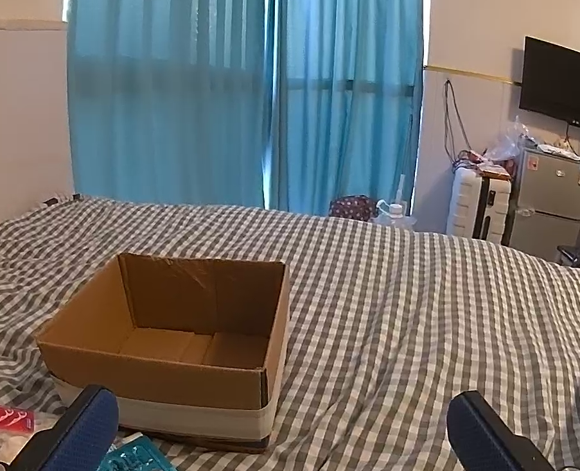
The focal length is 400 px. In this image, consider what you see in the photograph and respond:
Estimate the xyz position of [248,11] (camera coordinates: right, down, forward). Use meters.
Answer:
(-0.214, -1.211, 1.881)

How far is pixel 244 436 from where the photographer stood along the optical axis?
0.309 meters

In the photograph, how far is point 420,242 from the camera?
0.673 meters

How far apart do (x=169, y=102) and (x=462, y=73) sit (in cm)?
157.0

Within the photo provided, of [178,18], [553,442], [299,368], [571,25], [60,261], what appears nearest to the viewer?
[553,442]

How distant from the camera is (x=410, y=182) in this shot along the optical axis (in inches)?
89.82

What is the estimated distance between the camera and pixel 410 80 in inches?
83.88

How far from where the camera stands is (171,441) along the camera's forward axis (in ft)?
1.055

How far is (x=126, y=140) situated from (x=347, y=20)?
62.77 inches

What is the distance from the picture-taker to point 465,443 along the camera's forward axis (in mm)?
86

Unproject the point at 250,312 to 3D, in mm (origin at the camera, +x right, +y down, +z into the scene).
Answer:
(-46, 91, 461)

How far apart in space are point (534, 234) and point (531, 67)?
91.9cm

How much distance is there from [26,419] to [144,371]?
0.414 feet

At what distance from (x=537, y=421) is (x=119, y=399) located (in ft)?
1.299

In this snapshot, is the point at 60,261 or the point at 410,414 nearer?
the point at 410,414

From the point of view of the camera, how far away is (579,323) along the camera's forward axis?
0.487m

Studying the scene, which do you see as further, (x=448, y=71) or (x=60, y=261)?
(x=448, y=71)

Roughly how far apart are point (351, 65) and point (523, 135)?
1.062 m

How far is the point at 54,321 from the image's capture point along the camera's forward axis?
320mm

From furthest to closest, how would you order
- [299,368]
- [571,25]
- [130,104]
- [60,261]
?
[571,25]
[130,104]
[60,261]
[299,368]

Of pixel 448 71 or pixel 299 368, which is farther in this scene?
pixel 448 71

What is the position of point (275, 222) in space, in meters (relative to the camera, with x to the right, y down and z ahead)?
(-0.028, -0.024, 0.757)

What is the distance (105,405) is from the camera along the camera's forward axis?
0.091 meters
